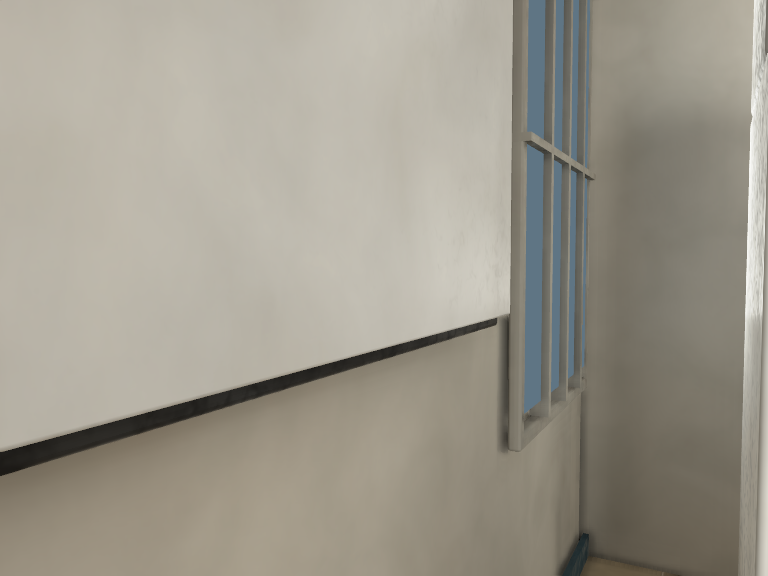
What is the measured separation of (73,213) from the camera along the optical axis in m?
0.447

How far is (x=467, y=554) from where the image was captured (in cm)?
156.8

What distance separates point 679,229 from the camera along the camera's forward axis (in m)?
2.610

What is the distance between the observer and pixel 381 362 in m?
1.143

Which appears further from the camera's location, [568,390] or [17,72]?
[568,390]

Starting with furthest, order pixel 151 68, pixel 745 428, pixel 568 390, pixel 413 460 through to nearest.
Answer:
pixel 568 390 > pixel 745 428 > pixel 413 460 > pixel 151 68

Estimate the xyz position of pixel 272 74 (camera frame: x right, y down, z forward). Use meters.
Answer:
(-0.114, -0.217, 0.641)

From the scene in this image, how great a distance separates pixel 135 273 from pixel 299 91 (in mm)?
293

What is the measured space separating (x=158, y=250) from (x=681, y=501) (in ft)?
8.982

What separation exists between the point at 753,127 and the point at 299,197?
1.257m

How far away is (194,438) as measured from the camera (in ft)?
2.418

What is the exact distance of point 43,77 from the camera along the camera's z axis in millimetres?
425

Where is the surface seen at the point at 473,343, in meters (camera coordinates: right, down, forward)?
(0.223, 0.139, 1.571)

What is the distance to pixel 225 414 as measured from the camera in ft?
2.568

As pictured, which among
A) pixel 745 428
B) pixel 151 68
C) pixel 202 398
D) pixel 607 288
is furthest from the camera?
pixel 607 288

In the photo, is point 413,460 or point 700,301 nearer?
point 413,460

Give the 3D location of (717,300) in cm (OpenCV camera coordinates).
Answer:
(135.5, 5.1, 255.6)

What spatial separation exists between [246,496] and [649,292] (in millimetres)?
2283

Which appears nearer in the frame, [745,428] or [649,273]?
[745,428]

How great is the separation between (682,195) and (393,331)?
214.4 cm

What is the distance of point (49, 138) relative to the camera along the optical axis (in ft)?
1.412

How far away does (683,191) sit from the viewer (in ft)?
8.521

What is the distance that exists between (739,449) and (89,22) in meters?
2.790
